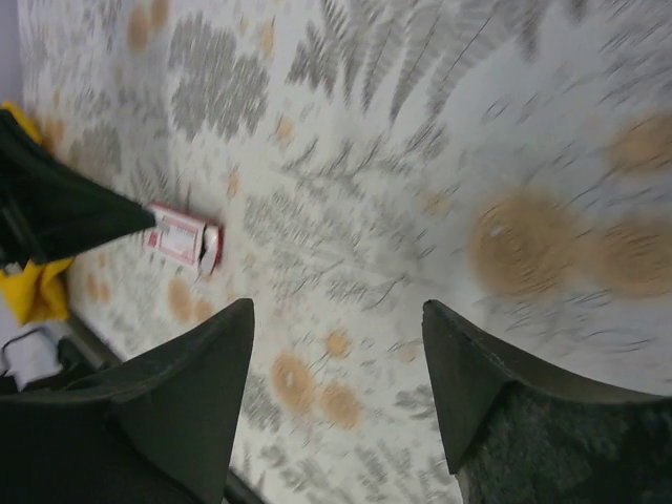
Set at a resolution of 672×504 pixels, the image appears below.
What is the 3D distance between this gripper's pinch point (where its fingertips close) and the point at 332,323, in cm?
9.5

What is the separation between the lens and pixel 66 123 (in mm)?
494

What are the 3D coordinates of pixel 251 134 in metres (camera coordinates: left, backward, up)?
(0.058, -0.270, 0.080)

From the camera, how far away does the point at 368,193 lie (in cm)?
21.5

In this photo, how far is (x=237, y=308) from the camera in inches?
5.09

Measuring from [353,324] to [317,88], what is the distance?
13.3 cm

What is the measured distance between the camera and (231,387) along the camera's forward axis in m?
0.117

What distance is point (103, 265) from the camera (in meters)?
0.467

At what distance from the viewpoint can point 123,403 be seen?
60 mm

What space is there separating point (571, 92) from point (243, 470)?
0.331 meters

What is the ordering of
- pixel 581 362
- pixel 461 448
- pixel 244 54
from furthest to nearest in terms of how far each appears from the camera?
pixel 244 54, pixel 581 362, pixel 461 448

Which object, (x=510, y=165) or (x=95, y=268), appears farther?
(x=95, y=268)

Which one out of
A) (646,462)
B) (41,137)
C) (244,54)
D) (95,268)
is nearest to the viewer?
(646,462)

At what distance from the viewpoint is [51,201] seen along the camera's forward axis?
0.283m

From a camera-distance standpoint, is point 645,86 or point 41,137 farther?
point 41,137

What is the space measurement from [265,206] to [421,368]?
141mm

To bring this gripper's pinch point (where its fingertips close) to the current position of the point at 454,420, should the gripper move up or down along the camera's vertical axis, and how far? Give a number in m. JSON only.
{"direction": "down", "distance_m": 0.025}

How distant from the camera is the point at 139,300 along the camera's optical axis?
41.4cm

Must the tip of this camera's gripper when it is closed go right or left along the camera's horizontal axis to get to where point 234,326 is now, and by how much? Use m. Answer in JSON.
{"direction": "left", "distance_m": 0.030}

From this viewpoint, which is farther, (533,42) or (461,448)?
(533,42)

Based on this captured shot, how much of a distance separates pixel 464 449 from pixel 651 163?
115mm

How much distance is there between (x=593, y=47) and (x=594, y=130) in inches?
1.13

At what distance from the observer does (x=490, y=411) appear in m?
0.082

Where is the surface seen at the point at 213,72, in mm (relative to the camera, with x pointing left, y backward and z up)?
(89, -289, 130)

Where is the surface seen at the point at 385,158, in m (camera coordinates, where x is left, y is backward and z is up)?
(-0.023, -0.205, 0.049)

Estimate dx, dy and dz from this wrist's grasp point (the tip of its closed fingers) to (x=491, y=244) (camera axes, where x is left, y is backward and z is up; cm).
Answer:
(-6.6, -2.6, 2.4)

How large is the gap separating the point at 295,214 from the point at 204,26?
16.0 cm
